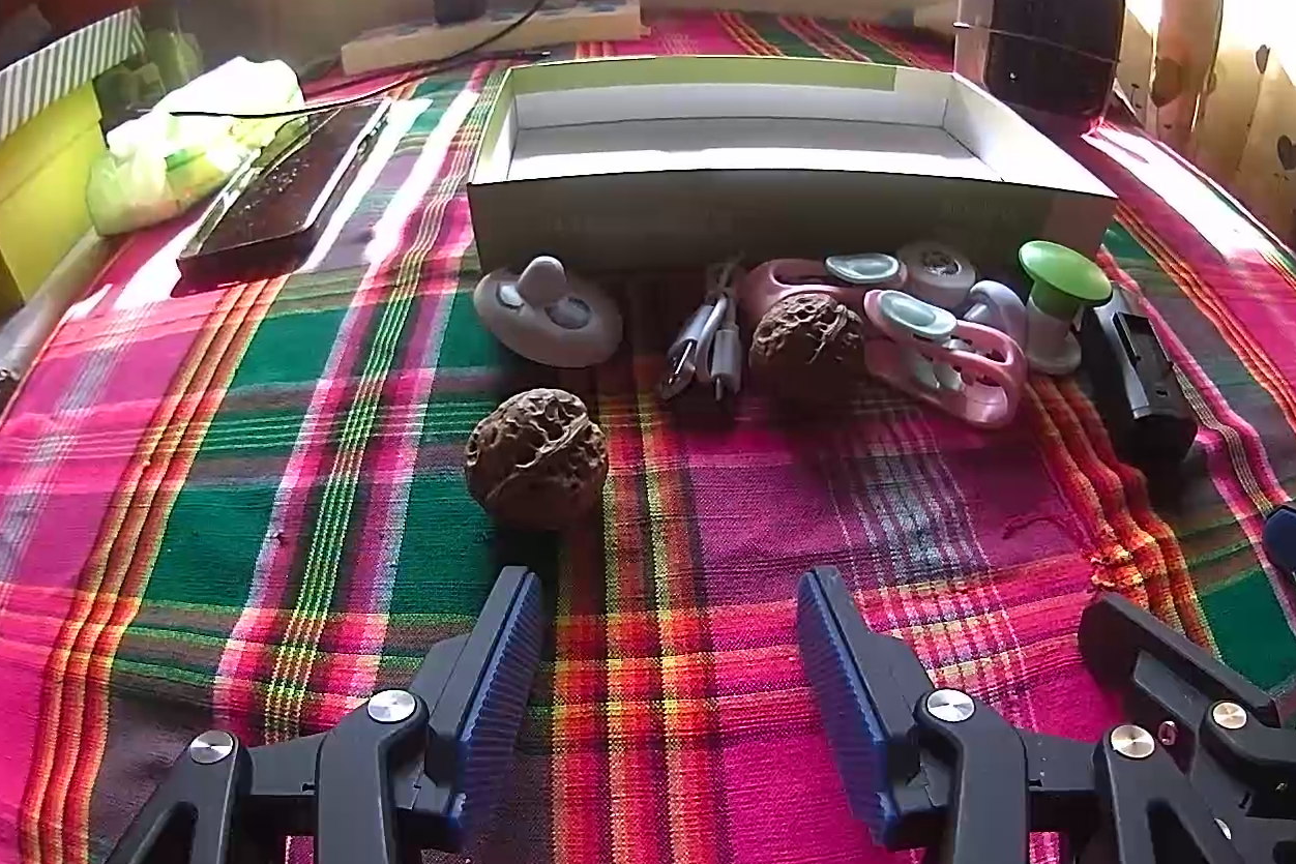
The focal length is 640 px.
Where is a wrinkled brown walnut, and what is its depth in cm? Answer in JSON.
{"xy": [806, 341], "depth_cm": 15.1}
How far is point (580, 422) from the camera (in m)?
0.133
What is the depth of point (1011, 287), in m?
0.209
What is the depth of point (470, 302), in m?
0.198
